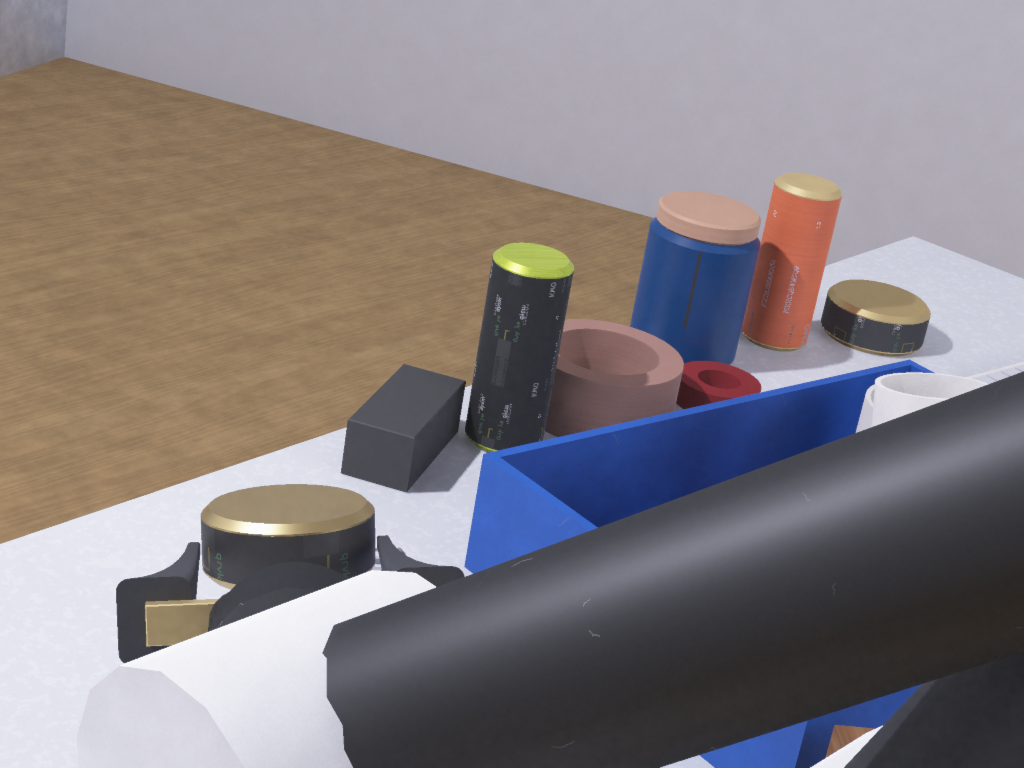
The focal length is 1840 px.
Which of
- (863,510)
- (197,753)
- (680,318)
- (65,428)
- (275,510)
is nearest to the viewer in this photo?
(863,510)

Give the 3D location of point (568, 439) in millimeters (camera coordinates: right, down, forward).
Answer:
(33, 33, 1081)

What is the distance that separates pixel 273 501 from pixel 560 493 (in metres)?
0.24

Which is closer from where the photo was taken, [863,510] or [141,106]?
[863,510]

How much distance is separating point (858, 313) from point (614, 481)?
1.404ft

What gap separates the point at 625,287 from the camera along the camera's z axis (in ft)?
13.34

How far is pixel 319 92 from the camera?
474.7 centimetres

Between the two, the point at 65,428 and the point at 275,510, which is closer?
the point at 275,510

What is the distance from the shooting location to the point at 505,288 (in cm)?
116.9

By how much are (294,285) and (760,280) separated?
2.43 meters

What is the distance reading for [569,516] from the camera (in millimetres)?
995

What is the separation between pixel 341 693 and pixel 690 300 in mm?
809

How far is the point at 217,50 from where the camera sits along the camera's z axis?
4.81 metres

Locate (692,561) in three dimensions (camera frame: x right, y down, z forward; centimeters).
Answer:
(5.4, 5.3, 55.3)

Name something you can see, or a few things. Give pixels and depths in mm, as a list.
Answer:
- box (402, 427): 1143 mm

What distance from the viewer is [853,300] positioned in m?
1.49

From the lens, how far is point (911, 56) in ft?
13.69

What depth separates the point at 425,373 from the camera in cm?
122.1
